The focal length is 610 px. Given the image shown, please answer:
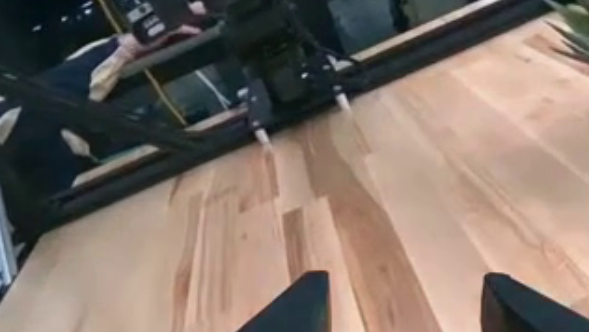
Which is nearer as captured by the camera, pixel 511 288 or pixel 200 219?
pixel 511 288

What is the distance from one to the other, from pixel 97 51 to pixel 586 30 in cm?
108.7

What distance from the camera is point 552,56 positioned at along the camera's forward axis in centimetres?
61.2

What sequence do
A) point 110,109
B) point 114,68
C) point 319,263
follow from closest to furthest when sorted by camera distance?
point 319,263 → point 110,109 → point 114,68

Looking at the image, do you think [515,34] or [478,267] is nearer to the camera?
[478,267]

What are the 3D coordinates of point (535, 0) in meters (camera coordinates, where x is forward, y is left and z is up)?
(0.749, -0.306, 0.209)

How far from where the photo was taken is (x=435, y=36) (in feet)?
2.585

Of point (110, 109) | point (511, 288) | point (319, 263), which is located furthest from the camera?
point (110, 109)

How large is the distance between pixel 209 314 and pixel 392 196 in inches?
6.83

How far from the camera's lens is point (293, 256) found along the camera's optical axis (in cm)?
48.5

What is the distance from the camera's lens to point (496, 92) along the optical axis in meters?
0.592

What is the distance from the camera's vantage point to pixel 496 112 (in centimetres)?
55.5

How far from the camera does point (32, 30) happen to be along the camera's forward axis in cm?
359.7

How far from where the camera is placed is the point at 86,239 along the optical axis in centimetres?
71.2

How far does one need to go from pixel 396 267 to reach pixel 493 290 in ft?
1.057

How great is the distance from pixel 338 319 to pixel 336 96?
1.294ft

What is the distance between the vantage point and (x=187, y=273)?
539 mm

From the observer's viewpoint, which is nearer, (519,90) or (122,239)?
(519,90)

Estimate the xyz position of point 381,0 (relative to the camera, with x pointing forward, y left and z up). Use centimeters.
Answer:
(360.1, -52.1, 97.4)

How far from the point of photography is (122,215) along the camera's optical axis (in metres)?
0.730

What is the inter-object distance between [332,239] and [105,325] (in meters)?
0.204

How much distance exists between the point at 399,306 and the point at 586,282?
11.3 centimetres

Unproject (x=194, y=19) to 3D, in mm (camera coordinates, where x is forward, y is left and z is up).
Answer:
(558, 87, 130)
